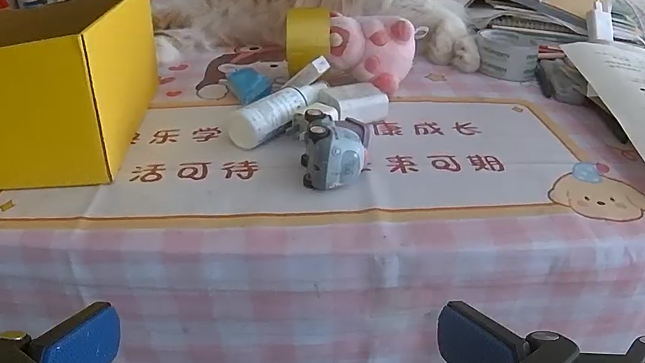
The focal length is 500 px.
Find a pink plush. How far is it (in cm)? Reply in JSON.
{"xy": [378, 46], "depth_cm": 46.6}
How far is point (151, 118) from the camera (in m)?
0.460
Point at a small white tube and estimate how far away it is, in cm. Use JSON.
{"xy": [358, 99], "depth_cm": 41.6}
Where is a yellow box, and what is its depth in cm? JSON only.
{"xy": [10, 106], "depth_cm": 31.7}
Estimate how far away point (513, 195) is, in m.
0.331
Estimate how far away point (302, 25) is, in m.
0.461
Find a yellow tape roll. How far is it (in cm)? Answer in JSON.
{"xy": [306, 38], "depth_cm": 46.2}
